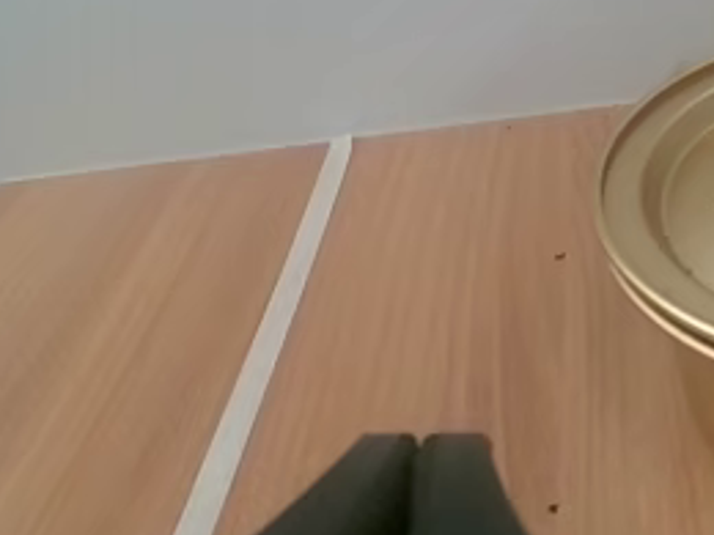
The camera is separated from the spot at (303, 100) by 51.1cm.
Of the two, the spot at (481, 113) and the spot at (275, 311), the farther is the spot at (481, 113).
The distance from the spot at (303, 100) to the spot at (292, 190) is 4.9cm.
The spot at (685, 26) and the spot at (413, 61) are 12.3cm apart.
